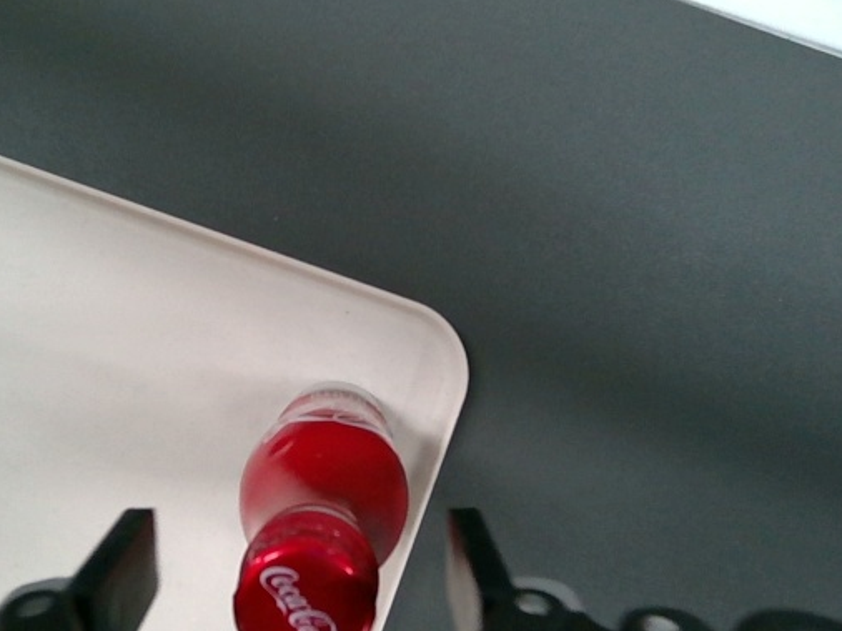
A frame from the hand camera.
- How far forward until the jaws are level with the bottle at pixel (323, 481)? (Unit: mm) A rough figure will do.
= 27
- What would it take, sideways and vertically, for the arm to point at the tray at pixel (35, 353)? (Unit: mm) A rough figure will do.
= 134 left, 14 up
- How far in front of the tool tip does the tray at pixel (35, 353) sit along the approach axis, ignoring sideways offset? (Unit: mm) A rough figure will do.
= 154
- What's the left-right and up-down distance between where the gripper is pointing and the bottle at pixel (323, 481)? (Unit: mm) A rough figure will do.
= 7 right, 2 up
